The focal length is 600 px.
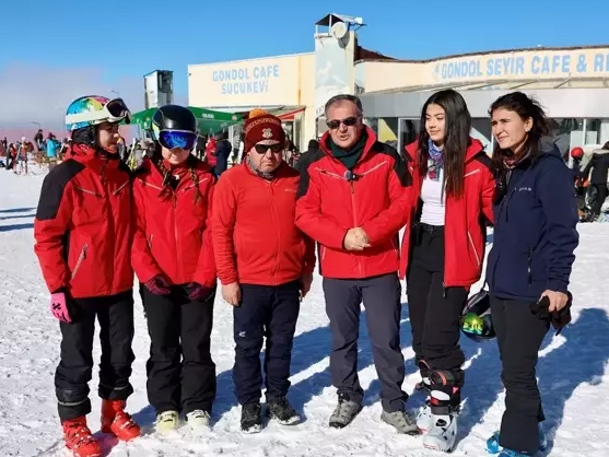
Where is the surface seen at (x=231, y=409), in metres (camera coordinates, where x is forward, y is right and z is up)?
(3.78, -0.46, -1.15)

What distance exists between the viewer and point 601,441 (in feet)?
11.0

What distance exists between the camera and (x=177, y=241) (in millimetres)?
3355

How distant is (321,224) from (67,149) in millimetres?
1439

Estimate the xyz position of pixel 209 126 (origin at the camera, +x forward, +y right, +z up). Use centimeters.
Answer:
(2141, -341, 366)

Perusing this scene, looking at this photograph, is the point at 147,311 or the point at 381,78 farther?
the point at 381,78

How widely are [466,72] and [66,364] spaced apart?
61.6 feet

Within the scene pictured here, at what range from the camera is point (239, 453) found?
10.6ft

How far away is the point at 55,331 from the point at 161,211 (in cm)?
267

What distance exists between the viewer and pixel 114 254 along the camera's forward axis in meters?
3.25

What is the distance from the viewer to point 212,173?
11.6 feet

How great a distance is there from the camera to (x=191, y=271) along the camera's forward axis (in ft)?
11.1

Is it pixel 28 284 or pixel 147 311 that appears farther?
pixel 28 284

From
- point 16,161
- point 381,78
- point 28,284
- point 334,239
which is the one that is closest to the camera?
point 334,239

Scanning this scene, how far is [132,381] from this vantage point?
428cm

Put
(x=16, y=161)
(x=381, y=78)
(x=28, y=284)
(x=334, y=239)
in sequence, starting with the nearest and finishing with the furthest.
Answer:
1. (x=334, y=239)
2. (x=28, y=284)
3. (x=381, y=78)
4. (x=16, y=161)

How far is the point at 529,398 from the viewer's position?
2.93 metres

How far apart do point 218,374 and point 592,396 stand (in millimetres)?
2605

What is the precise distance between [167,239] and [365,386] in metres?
1.79

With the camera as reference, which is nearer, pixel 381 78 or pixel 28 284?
pixel 28 284

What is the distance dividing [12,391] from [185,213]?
1.87 m

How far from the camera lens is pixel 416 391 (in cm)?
406

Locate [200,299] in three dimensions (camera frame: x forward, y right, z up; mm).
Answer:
(3433, -597, -405)
